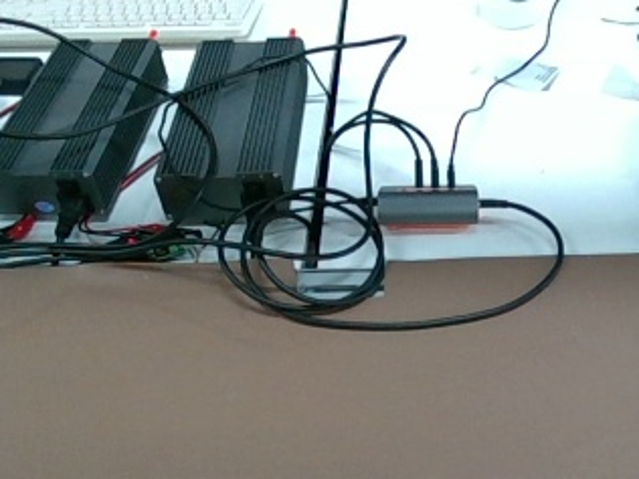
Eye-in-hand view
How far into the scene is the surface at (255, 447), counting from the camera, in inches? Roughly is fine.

about 23 inches

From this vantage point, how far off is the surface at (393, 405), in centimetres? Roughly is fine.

about 59 centimetres

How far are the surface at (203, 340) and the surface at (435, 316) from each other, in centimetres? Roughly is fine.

about 20 centimetres

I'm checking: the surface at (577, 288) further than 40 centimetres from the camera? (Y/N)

Y

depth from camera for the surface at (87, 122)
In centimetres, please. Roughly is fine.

about 83 centimetres

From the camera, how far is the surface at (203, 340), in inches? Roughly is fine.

about 26 inches

